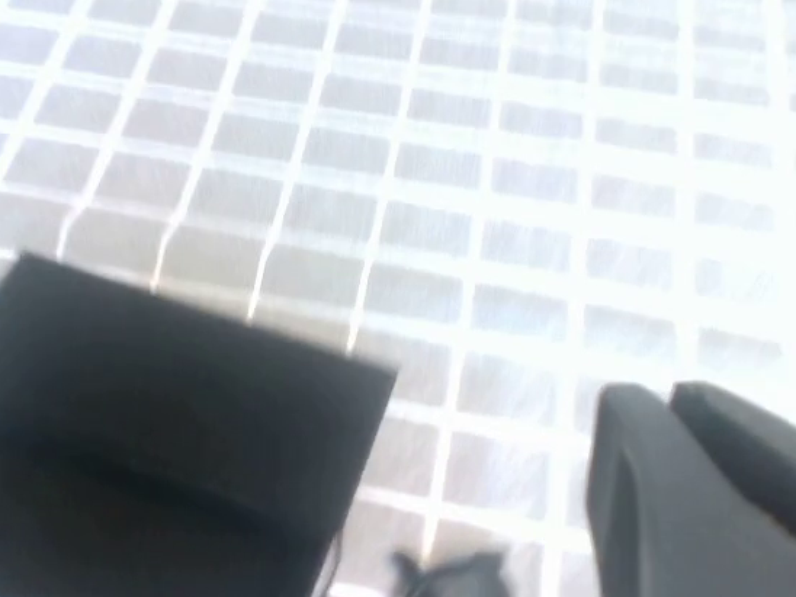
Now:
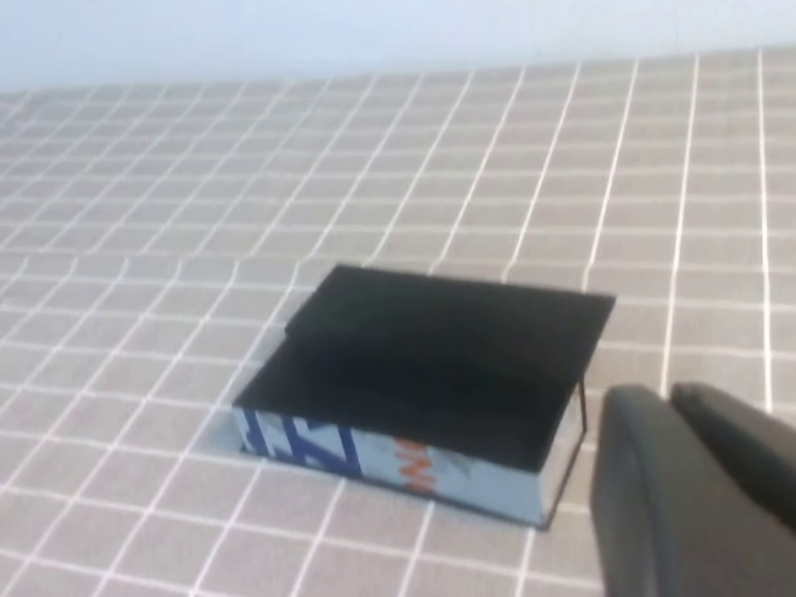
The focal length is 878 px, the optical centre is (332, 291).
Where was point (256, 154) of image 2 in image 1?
out of view
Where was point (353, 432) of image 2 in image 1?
out of view
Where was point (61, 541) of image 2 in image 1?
out of view
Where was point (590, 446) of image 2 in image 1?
[341, 587]
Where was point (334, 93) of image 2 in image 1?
out of view
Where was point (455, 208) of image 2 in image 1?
[203, 115]
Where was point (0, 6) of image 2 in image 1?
out of view
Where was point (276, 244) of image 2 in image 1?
out of view
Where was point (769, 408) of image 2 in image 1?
[558, 534]
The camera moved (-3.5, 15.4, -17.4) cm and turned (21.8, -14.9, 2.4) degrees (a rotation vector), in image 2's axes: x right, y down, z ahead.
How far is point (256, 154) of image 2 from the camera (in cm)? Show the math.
Same point in image 1: out of view, so can't triangulate
Depth ≈ 81.1 cm
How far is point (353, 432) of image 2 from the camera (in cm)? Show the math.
Same point in image 1: out of view, so can't triangulate
Depth ≈ 43.0 cm
